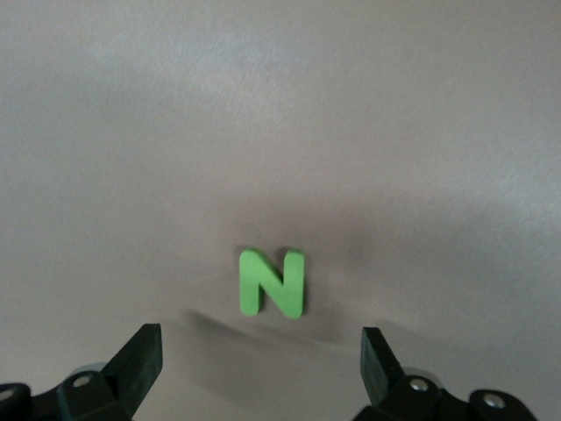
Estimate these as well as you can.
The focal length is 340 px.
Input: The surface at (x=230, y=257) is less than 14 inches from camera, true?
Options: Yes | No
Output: Yes
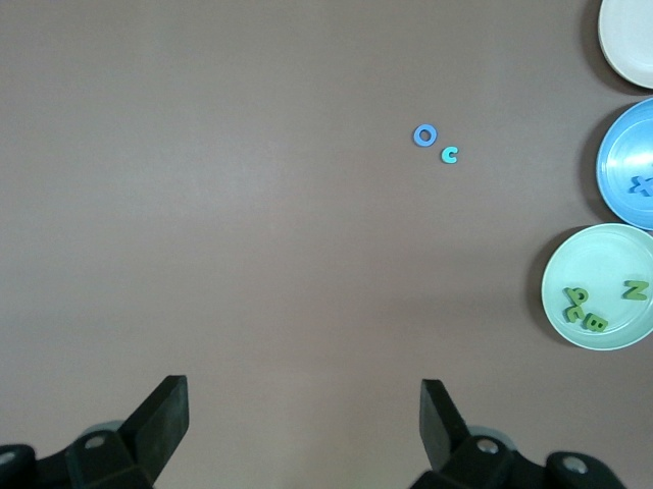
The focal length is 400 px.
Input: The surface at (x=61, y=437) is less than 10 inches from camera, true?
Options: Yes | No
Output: No
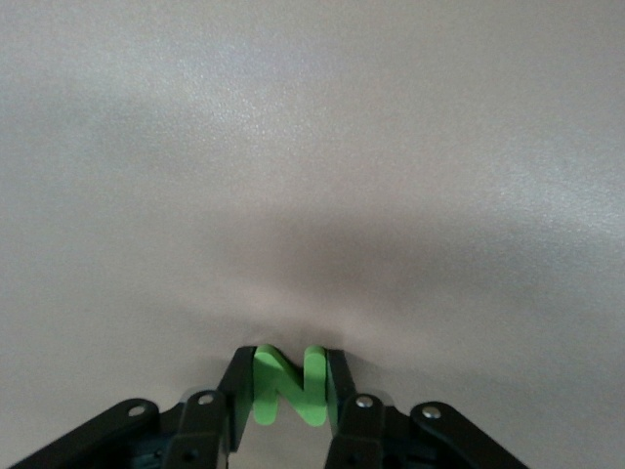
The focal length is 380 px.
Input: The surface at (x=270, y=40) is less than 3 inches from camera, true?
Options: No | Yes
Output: No
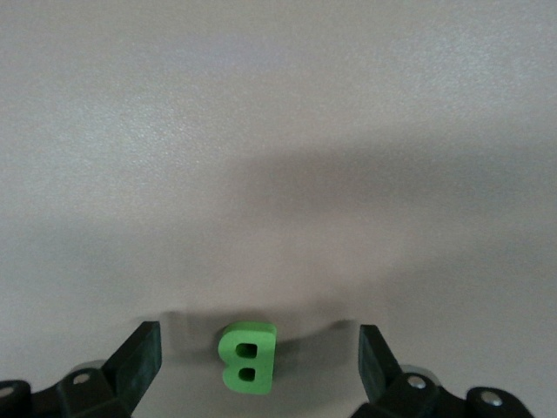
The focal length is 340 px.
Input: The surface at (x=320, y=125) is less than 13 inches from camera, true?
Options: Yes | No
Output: Yes
